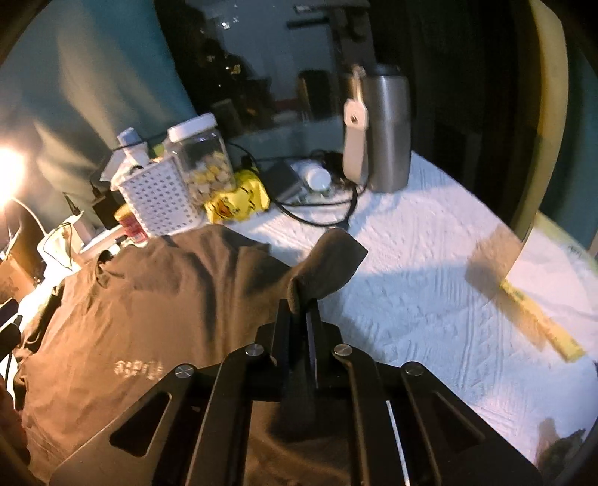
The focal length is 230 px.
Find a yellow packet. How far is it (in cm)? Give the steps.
Position in the image: (237, 205)
Edges: (206, 212), (262, 185)
Apparent size = √((262 - 206)² + (212 - 185)²) = 62 px
Real size ≈ 7.9 cm
Distance = focal length · real size / apparent size = 230 · 7.9 / 62 = 29.3 cm
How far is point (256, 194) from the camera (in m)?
0.28
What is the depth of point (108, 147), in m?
0.27
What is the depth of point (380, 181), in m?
0.27
